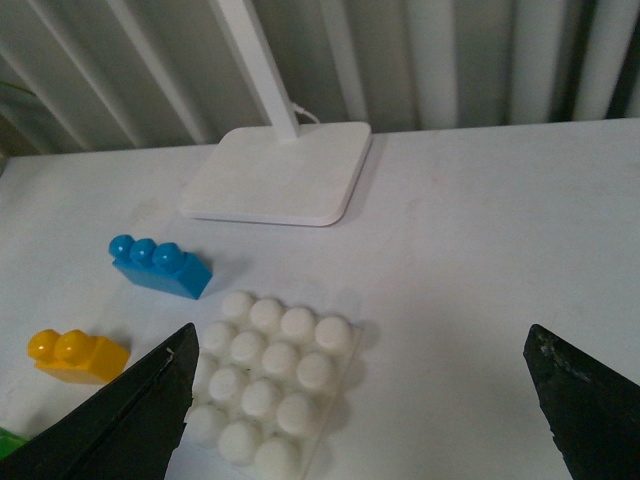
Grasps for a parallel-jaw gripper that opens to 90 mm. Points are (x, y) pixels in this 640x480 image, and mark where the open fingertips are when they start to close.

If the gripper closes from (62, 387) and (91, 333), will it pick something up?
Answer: Yes

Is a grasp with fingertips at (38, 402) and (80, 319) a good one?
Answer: Yes

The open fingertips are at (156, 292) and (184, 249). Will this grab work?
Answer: Yes

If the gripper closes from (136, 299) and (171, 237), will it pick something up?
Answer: Yes

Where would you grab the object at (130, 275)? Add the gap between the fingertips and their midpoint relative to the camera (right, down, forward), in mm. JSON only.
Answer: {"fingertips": [[136, 297], [177, 239]], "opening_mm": 71, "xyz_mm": [-159, 22, 388]}

